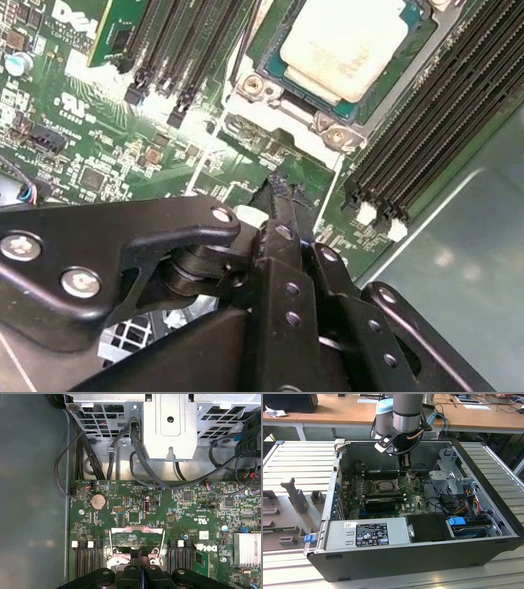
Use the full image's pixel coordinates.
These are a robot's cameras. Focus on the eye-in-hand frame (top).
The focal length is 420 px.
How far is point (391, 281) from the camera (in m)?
0.229
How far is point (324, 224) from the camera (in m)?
0.233
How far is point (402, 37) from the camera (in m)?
0.173
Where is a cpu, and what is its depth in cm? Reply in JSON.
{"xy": [347, 42], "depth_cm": 17.4}
